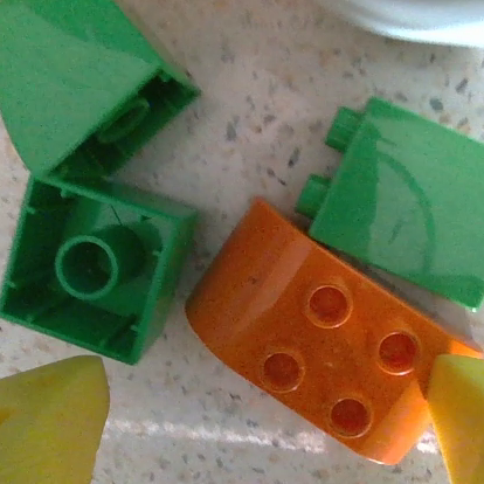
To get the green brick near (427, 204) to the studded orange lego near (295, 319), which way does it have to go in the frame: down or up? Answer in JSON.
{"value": "down"}

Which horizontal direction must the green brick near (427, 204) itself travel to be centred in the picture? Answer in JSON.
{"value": "left"}

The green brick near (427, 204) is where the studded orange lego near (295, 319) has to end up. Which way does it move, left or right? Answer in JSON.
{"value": "right"}

